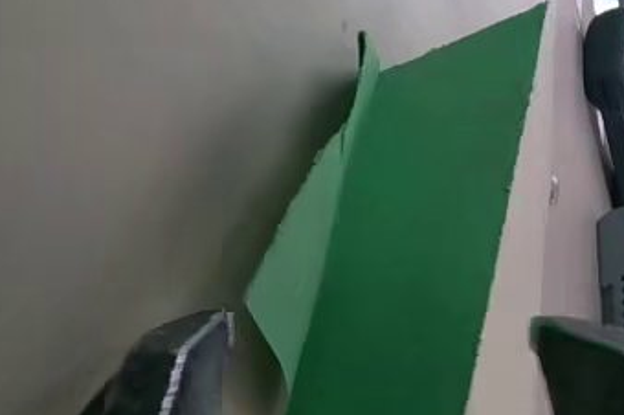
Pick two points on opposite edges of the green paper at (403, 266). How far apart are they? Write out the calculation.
True size ~ 4.0 cm
Opposite edges: (275, 240), (491, 285)
Size in the image = sqrt((491 - 275)**2 + (285 - 240)**2) = 221 px
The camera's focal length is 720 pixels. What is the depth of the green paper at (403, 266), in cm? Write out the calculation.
Depth = focal length * true size / size in the image = 720 * 4.0 / 221 = 13.0 cm
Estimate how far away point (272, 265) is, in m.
0.123
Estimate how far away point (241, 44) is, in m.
0.134
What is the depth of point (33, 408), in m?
0.086
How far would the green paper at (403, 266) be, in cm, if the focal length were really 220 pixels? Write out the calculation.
Depth = focal length * true size / size in the image = 220 * 4.0 / 221 = 4.0 cm
